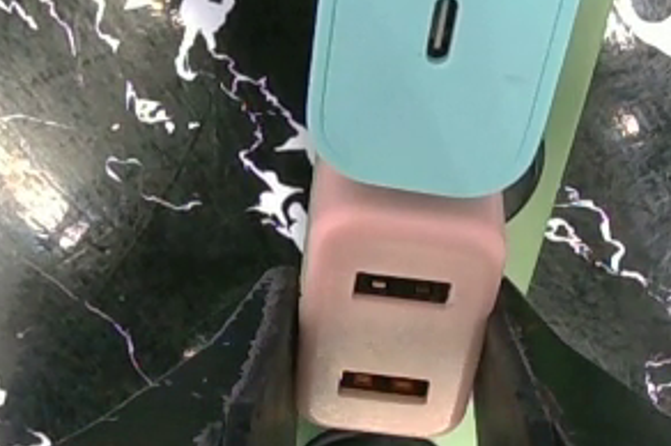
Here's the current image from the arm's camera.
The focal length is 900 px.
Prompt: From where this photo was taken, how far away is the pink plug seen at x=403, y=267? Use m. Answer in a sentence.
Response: Seen from the camera, the pink plug seen at x=403, y=267 lies at a depth of 0.117 m.

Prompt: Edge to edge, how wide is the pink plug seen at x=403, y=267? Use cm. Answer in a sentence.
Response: A grasp on the pink plug seen at x=403, y=267 requires a jaw opening of about 2.5 cm.

